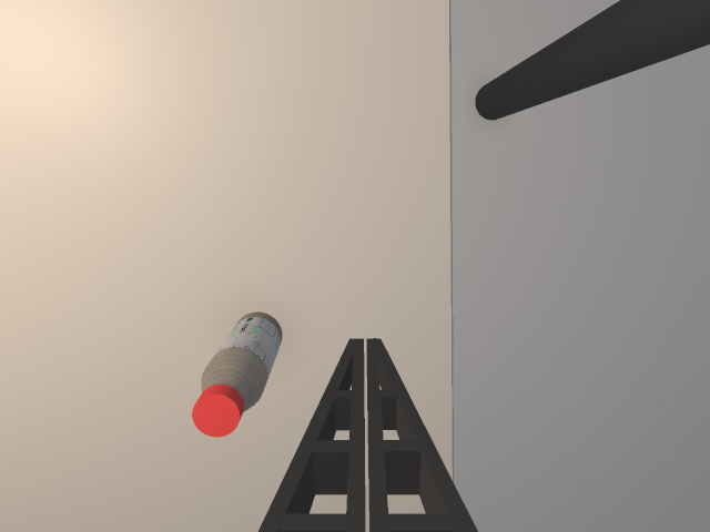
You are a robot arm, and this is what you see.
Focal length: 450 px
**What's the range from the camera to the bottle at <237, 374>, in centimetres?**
Along the camera's viewing axis, the bottle at <237, 374> is 31.0 centimetres out.

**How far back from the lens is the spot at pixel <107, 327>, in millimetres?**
From where the picture was taken, the spot at pixel <107, 327> is about 424 millimetres away.

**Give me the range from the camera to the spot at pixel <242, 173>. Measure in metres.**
From the viewpoint of this photo, the spot at pixel <242, 173> is 0.399 metres away.

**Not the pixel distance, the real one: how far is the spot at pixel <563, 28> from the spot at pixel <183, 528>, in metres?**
Between the spot at pixel <563, 28> and the spot at pixel <183, 528>, the distance is 1.258 metres.

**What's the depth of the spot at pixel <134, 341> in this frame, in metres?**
The camera sees the spot at pixel <134, 341> at a depth of 0.427 metres.

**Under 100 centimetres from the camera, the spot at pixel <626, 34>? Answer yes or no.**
Yes.

